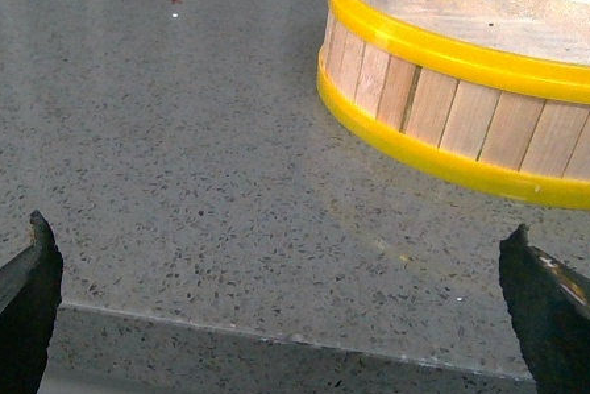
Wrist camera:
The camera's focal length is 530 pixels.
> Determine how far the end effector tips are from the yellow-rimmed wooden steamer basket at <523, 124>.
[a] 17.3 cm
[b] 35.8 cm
[a] 17.3 cm
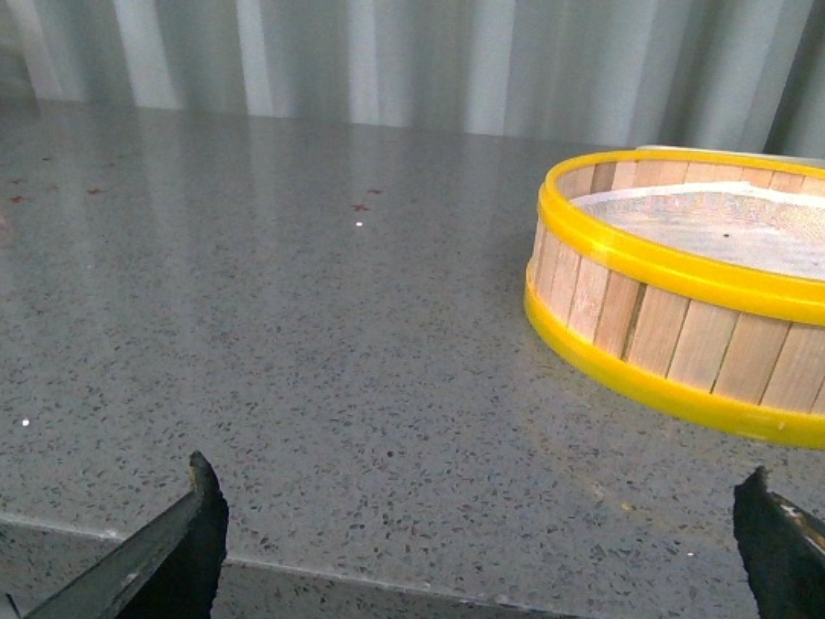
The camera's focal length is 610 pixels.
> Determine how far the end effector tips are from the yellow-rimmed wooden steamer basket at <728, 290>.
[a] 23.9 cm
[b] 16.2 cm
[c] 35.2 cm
[b] 16.2 cm
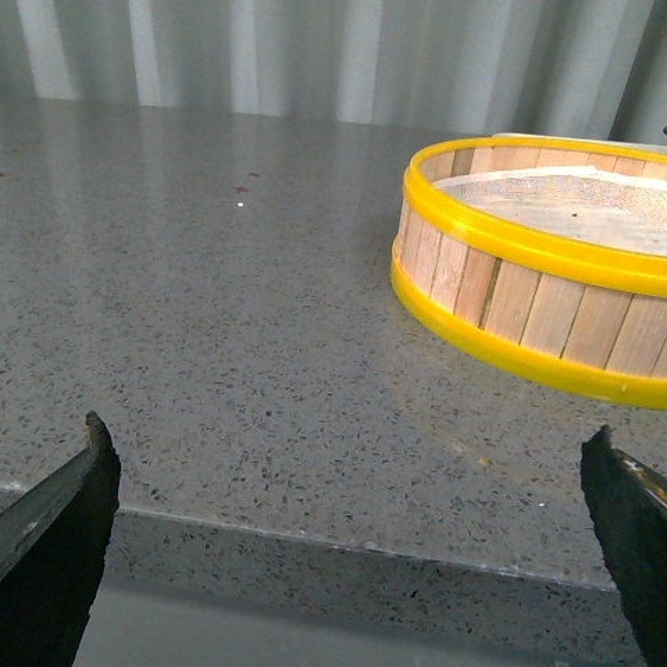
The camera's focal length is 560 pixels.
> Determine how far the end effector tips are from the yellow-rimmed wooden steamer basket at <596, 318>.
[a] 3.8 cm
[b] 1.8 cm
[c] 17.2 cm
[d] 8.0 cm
[c] 17.2 cm
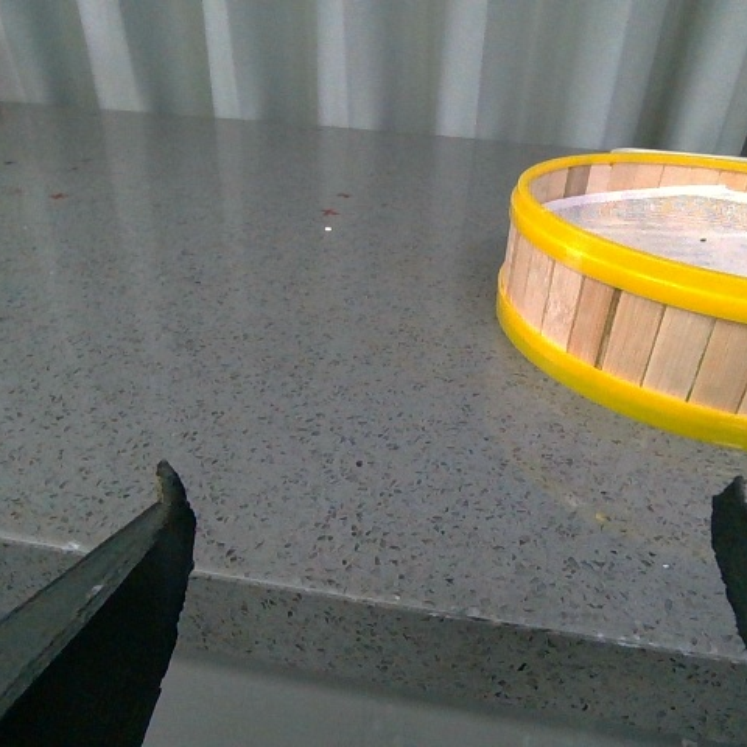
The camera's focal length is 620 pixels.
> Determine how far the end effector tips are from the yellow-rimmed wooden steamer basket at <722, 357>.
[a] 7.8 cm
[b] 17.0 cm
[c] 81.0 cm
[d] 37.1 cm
[b] 17.0 cm
